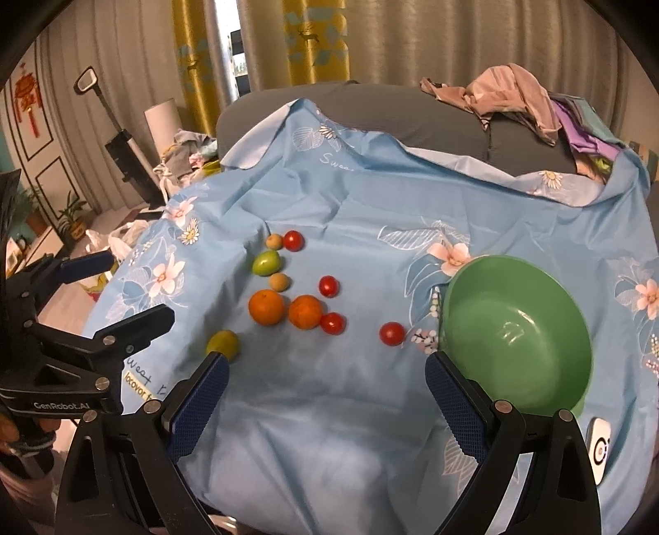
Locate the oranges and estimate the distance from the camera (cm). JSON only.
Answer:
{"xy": [265, 307], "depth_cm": 29.9}

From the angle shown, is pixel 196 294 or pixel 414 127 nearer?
pixel 196 294

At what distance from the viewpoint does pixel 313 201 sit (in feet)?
1.456

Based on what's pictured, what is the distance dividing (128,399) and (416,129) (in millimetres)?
763

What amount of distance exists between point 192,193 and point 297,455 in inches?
24.48

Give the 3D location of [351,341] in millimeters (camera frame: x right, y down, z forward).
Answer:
(27, 70, 296)

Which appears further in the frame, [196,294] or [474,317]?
[196,294]

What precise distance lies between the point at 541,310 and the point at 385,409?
0.837 feet

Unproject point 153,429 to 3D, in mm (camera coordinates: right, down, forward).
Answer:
(-51, 43, 52)

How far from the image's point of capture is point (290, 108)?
0.523 meters

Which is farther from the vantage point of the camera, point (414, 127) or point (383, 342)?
point (414, 127)

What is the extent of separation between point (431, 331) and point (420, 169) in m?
0.446

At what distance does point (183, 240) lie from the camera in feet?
1.434

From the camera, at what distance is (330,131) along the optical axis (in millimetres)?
551

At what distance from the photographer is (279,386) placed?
0.257m

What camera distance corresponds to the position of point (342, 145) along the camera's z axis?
56.8 cm

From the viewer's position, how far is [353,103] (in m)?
0.514

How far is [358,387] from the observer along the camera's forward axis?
25.4 cm
